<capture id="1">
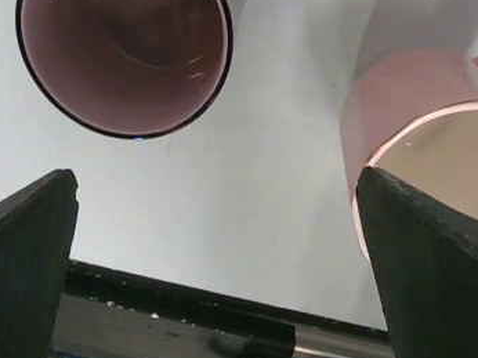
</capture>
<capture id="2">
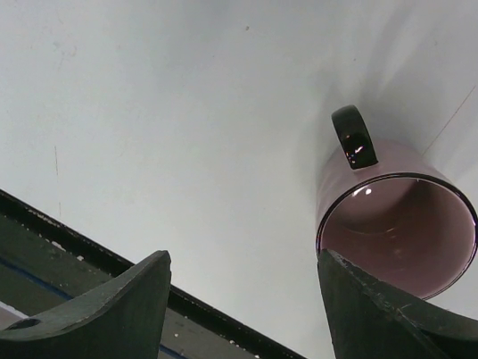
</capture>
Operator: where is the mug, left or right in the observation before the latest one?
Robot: Left.
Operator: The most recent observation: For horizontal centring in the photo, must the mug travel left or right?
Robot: Left.
